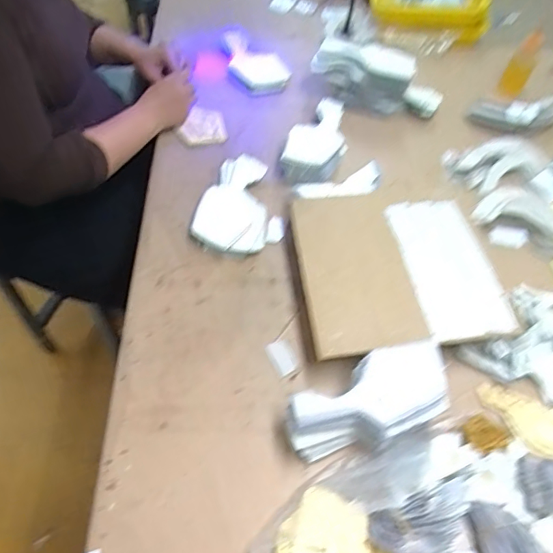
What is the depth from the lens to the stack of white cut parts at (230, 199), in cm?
84.2
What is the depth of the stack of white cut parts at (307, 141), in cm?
90.9
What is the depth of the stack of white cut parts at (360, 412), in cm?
61.8
